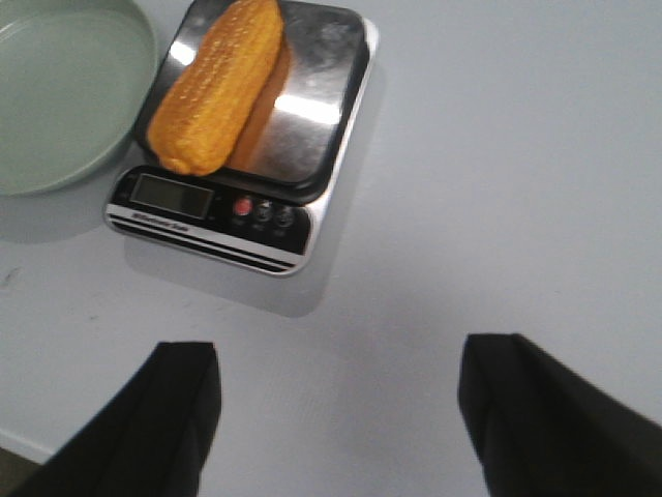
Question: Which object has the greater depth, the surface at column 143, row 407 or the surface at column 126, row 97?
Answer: surface at column 126, row 97

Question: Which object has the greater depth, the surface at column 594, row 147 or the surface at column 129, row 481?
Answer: surface at column 594, row 147

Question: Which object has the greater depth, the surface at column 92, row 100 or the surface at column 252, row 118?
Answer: surface at column 92, row 100

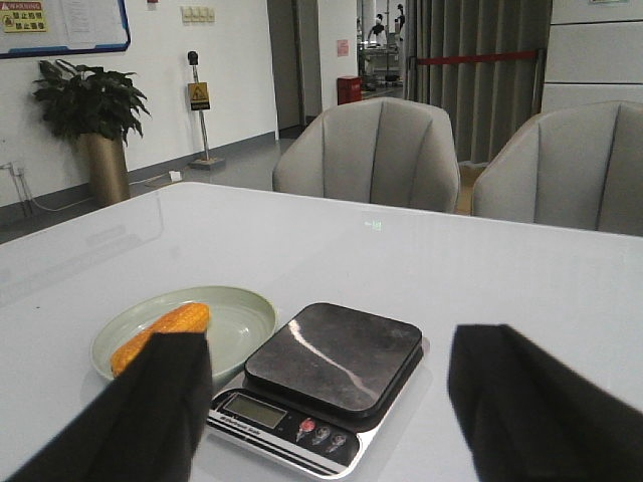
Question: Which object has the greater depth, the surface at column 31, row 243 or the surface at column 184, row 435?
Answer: surface at column 31, row 243

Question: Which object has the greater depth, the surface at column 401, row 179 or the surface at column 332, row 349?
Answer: surface at column 401, row 179

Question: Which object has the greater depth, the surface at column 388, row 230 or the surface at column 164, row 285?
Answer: surface at column 388, row 230

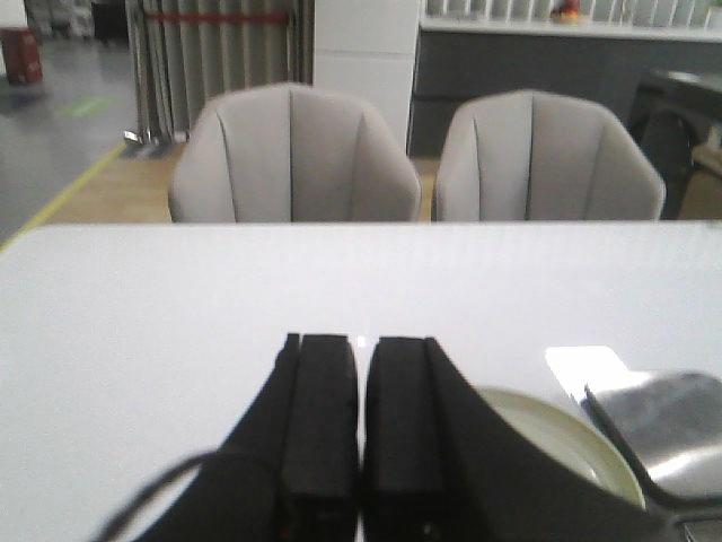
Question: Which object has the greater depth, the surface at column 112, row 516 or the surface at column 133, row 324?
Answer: surface at column 133, row 324

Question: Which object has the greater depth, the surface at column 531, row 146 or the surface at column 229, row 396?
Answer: surface at column 531, row 146

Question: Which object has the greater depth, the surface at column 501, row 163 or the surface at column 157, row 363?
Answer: surface at column 501, row 163

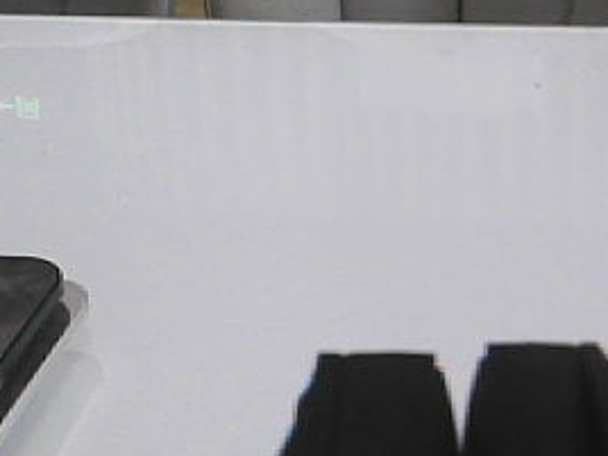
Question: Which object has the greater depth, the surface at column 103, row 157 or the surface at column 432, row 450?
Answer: surface at column 103, row 157

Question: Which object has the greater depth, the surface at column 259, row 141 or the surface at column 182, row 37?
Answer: surface at column 182, row 37

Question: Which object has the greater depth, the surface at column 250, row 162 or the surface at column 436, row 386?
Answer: surface at column 250, row 162

